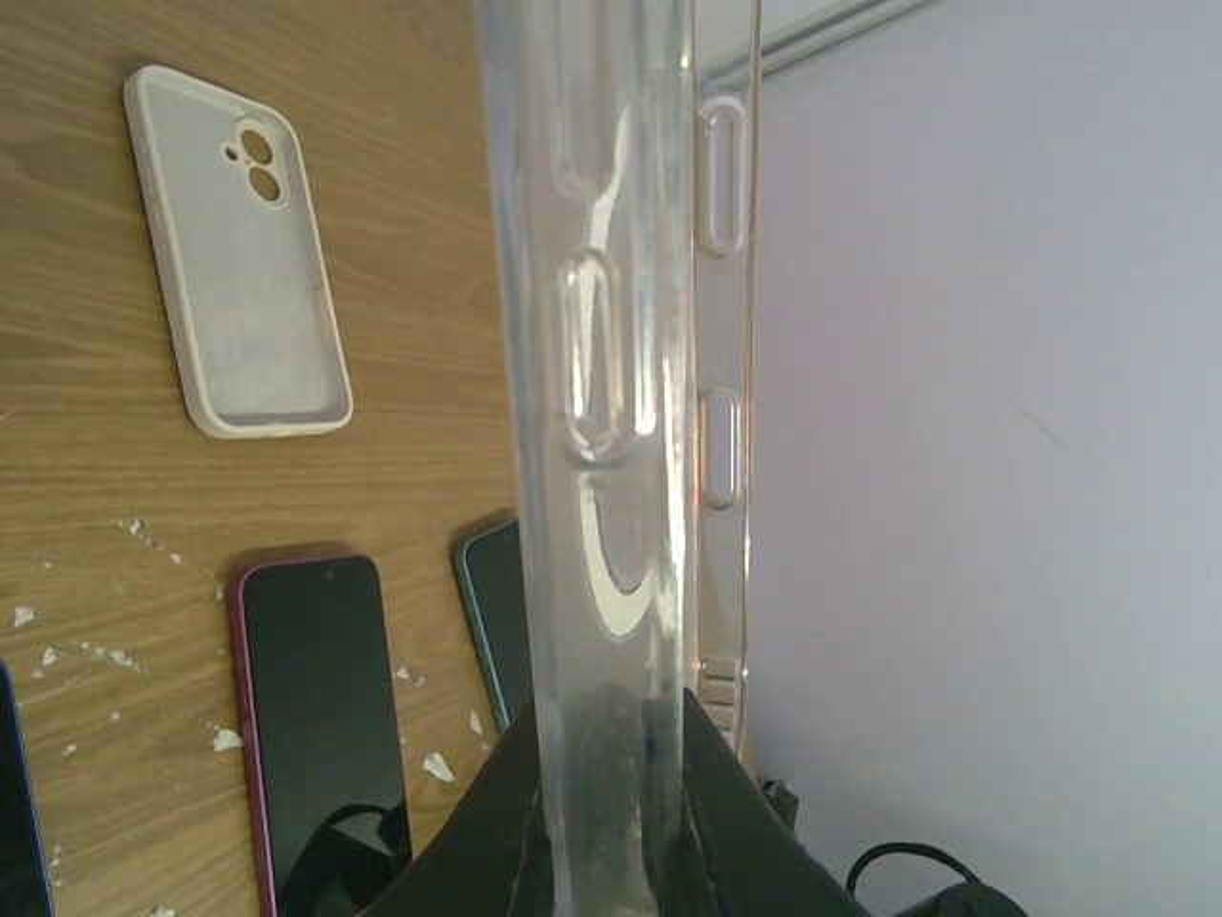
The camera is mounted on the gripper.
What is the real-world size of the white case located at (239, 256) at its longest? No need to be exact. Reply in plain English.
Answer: Around 15 centimetres, longest side.
